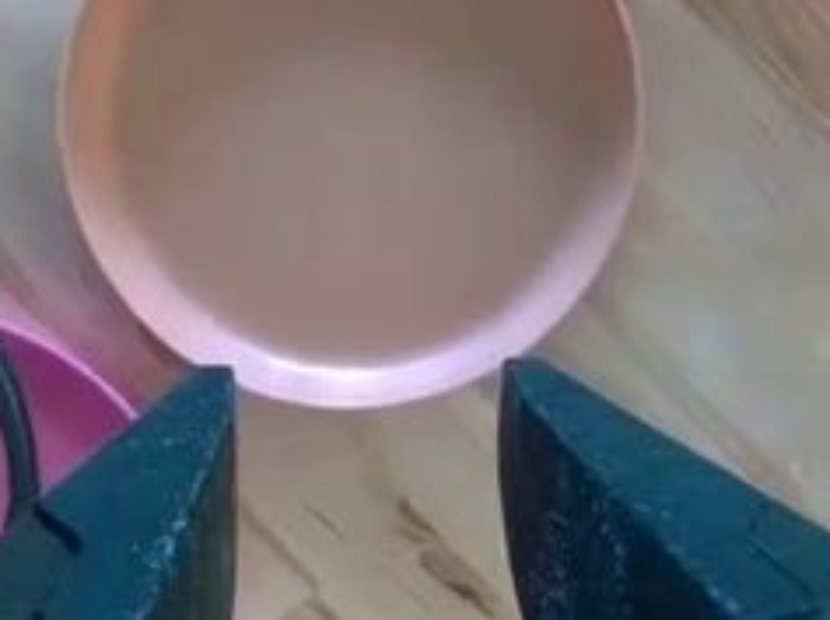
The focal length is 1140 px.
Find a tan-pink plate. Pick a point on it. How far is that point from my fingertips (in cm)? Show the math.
Where the fingertips would meet: at (371, 413), depth ~ 10.9 cm
Tan-pink plate: at (355, 64), depth ~ 37.5 cm
Forward = object depth - fingertip depth = 37.5 - 10.9 = 26.6 cm
Right of the fingertips ~ 2.1 cm
Down from the fingertips ~ -7.0 cm
Total distance = sqrt(forward**2 + right**2 + down**2) = sqrt(26.6**2 + 2.1**2 + (-7.0)**2) = 27.6 cm
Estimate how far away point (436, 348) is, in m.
0.379
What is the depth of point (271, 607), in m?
0.405
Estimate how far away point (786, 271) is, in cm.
35.3
